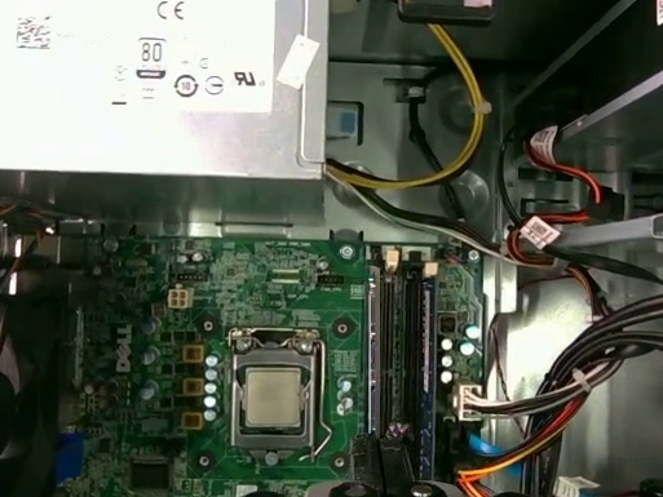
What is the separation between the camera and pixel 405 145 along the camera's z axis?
307 millimetres

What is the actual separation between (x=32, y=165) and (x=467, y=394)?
0.22 metres

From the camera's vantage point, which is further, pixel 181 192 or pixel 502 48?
pixel 502 48

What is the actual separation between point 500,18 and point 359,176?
0.334 feet

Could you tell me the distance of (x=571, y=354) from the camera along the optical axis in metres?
0.24

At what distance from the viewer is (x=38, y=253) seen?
10.03 inches

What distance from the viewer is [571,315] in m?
0.31

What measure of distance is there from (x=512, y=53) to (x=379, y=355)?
0.600ft

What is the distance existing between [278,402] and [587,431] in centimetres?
19.1

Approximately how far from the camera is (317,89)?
15.2 centimetres

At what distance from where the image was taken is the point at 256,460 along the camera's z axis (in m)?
0.28

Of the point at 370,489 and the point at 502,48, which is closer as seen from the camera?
the point at 370,489

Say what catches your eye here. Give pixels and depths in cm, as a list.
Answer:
- power-supply box (131, 56): 15.1 cm

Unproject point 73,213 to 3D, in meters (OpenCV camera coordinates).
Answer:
(-0.136, -0.018, 0.272)

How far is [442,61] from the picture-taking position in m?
0.30

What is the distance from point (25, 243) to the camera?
252 millimetres

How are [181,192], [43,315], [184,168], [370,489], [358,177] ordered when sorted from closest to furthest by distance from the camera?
[370,489] < [184,168] < [181,192] < [43,315] < [358,177]

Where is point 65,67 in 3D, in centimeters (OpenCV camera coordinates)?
(-7.7, -5.3, 15.1)
